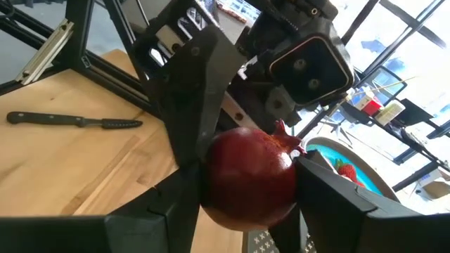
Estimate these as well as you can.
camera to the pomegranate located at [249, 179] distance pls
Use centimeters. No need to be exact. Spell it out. Nine centimetres.
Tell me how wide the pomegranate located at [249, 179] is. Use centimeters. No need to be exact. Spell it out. Four centimetres.
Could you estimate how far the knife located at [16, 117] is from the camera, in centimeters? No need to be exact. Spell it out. Thirty-seven centimetres.
